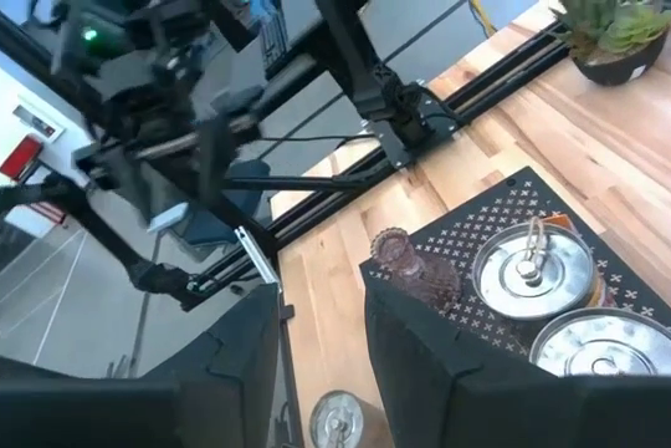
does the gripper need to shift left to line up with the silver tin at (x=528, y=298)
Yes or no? no
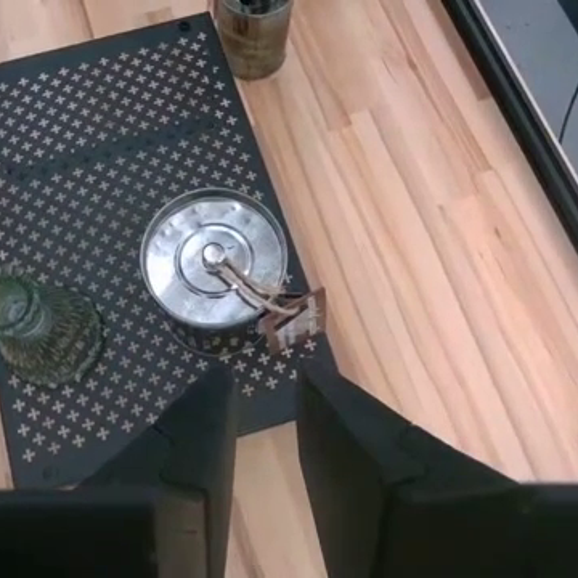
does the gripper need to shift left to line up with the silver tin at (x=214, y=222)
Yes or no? yes
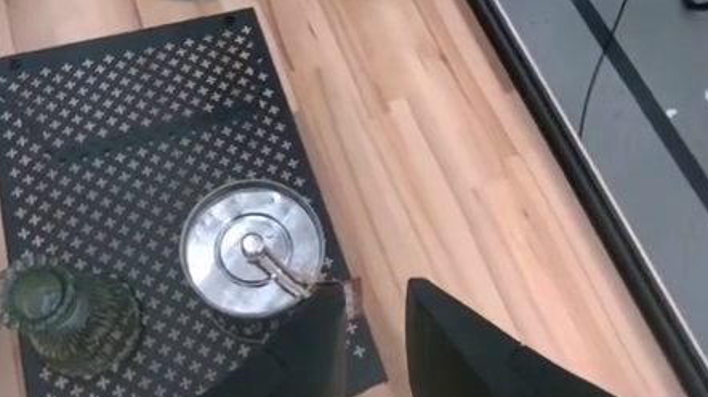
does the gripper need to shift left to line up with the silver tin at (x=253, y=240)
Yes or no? yes
